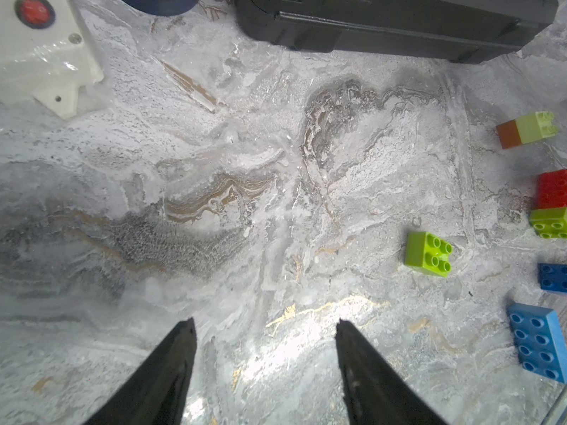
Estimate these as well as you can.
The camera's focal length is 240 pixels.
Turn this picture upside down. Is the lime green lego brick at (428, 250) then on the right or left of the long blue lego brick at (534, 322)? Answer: right
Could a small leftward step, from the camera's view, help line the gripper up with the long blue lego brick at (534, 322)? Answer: no
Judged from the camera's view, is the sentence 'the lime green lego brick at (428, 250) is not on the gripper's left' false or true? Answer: true
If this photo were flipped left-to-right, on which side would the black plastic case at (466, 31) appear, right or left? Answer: left
